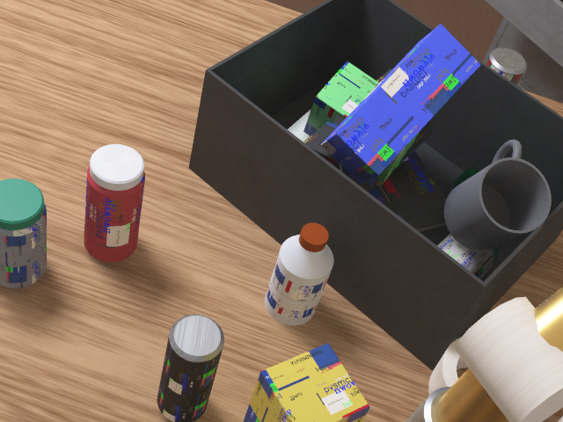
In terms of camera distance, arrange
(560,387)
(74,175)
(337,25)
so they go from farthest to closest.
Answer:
1. (337,25)
2. (74,175)
3. (560,387)

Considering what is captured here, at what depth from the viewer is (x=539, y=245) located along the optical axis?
3.657ft

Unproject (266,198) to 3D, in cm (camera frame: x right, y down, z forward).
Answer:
(-1.7, -1.5, 111.1)

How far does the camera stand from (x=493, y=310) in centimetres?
53.3

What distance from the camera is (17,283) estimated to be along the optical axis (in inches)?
39.97

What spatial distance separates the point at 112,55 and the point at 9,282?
417 millimetres

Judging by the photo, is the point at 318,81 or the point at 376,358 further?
the point at 318,81

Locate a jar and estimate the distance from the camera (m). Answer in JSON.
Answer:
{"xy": [113, 202], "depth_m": 0.987}

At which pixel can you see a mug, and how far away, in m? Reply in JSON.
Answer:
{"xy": [503, 200], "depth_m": 1.111}

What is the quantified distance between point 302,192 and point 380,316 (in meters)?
0.172

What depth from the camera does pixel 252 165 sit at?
1098mm

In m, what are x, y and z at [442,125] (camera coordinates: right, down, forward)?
(0.221, -0.118, 1.266)

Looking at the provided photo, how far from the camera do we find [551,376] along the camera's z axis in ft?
1.674

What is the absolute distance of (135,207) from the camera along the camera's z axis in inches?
39.84

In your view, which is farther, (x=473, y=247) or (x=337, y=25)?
(x=337, y=25)

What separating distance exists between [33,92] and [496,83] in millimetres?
604

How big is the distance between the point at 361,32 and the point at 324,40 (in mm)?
60

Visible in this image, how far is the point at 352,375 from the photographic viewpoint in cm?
104.0

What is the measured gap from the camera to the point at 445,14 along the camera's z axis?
2586mm
